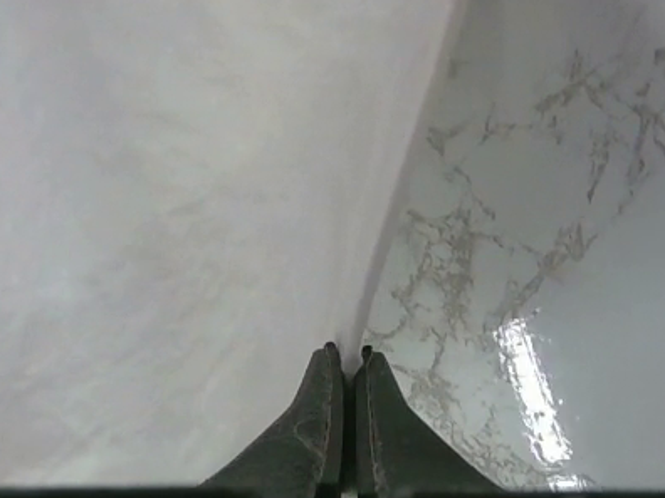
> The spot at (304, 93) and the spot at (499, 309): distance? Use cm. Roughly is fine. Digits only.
13
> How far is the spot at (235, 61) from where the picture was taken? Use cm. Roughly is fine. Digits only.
32
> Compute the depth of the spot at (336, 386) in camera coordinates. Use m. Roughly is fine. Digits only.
0.12
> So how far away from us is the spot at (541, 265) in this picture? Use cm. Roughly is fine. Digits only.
25
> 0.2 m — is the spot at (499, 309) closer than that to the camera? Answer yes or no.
No.
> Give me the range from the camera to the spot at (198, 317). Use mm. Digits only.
361
